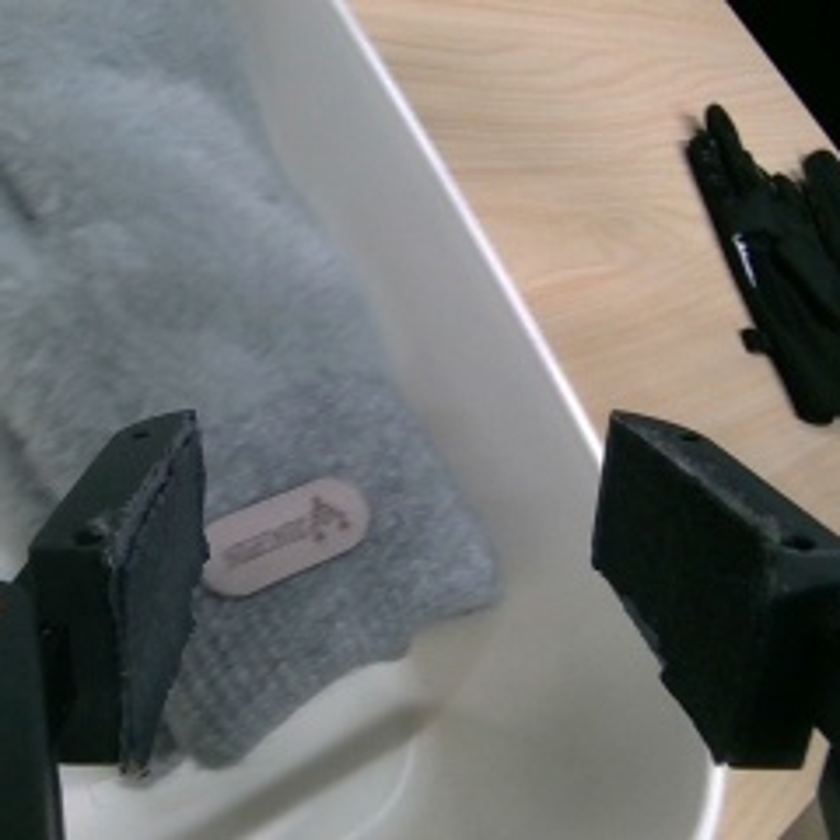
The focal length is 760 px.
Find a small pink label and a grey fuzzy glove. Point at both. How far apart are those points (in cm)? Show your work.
Small pink label: at (285, 533), depth ~ 15.5 cm
Grey fuzzy glove: at (173, 351), depth ~ 16.3 cm
Gap across the image ~ 4.5 cm
Depth gap = 16.3 - 15.5 = 0.8 cm
Distance = sqrt(gap across the image**2 + depth gap**2) = sqrt(4.5**2 + 0.8**2) = 4.6 cm
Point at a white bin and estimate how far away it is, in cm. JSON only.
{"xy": [505, 369], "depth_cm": 17.5}
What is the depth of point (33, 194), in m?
0.173
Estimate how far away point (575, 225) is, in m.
0.371
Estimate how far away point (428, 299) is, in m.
0.187
